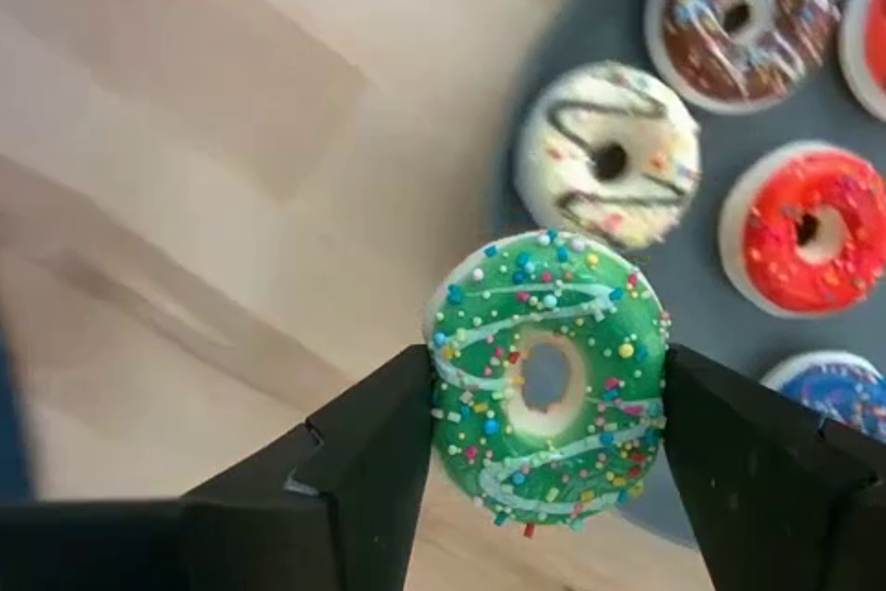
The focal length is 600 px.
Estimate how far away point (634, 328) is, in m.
0.10
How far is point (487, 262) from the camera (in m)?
0.10
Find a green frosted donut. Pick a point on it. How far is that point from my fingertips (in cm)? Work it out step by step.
Where the fingertips would meet: at (557, 377), depth ≈ 10.9 cm
Green frosted donut: at (546, 446), depth ≈ 10.0 cm
Ahead = object depth - fingertip depth = 10.0 - 10.9 = -0.9 cm
Right of the fingertips ≈ -0.3 cm
Down from the fingertips ≈ 1.0 cm
Total distance = √(ahead² + right² + down²) = √((-0.9)² + (-0.3)² + 1.0²) = 1.4 cm
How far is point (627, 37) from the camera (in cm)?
16.2
